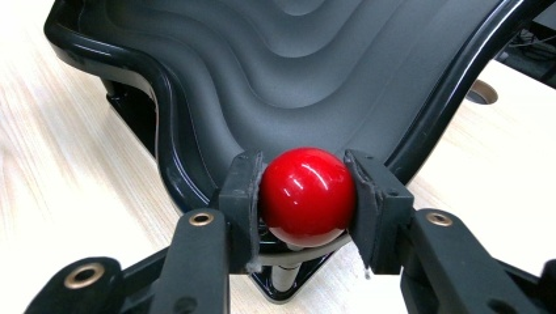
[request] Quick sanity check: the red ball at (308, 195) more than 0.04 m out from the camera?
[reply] Yes
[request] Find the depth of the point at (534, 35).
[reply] 146.5 cm
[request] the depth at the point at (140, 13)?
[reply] 21.9 cm
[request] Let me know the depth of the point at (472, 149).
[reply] 29.3 cm
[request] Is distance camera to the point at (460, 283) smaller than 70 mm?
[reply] Yes
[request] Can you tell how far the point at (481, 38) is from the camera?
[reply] 11.2 cm
